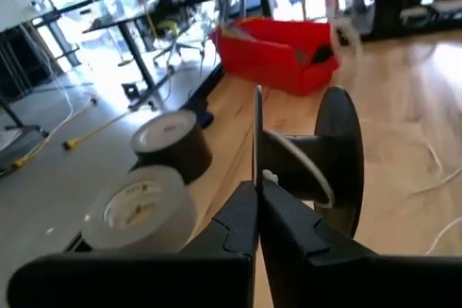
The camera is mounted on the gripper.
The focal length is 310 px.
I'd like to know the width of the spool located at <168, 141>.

102 millimeters

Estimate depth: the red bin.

591 millimeters

